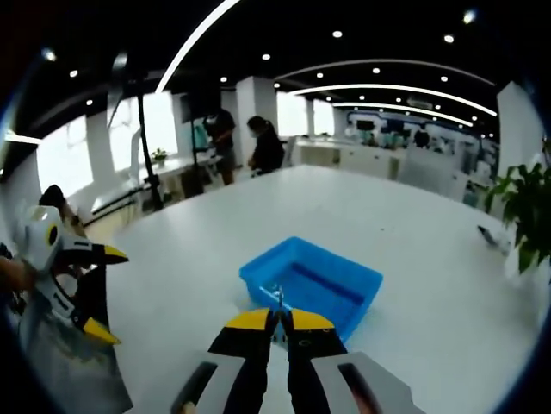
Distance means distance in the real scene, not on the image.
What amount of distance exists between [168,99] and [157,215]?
4146 millimetres

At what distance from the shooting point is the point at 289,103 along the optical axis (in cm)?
460.2

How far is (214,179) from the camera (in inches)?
92.18

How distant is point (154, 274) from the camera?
0.31 m

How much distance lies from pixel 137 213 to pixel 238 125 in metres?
3.16

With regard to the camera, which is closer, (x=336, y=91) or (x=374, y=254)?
(x=374, y=254)

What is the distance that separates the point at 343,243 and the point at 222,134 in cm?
240.5

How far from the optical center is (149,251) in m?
0.38

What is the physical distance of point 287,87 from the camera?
4.21 meters

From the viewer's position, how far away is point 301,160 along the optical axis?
3374mm

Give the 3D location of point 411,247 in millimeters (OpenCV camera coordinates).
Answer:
(305, 63, 334)

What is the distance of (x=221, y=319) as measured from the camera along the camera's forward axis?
0.23 meters

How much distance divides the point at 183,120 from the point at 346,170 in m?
2.28

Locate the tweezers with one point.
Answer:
[278,298]

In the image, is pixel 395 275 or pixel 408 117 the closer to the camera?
pixel 395 275

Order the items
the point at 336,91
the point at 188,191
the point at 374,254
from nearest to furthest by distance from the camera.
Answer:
the point at 374,254 → the point at 188,191 → the point at 336,91

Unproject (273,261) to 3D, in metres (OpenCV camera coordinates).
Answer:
(-0.008, 0.068, 0.288)

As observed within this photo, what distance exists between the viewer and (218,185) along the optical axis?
2.49m
